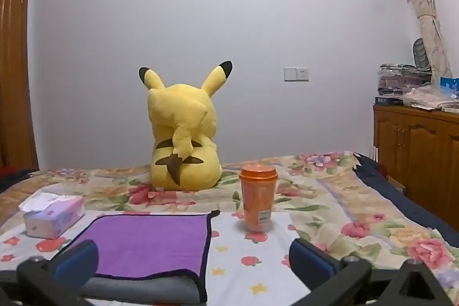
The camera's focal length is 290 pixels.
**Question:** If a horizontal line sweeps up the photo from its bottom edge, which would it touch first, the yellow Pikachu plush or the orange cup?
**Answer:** The orange cup.

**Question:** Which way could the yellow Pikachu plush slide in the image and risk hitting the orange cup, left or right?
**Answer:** Right.

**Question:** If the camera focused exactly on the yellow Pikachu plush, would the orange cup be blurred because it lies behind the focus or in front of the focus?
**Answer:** In front of the focus.

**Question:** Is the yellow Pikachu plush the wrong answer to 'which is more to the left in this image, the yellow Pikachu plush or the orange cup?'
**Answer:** No.

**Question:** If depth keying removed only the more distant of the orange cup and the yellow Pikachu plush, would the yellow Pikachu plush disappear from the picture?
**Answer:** Yes.

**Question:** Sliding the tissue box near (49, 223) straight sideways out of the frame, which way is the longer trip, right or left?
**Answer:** Right.

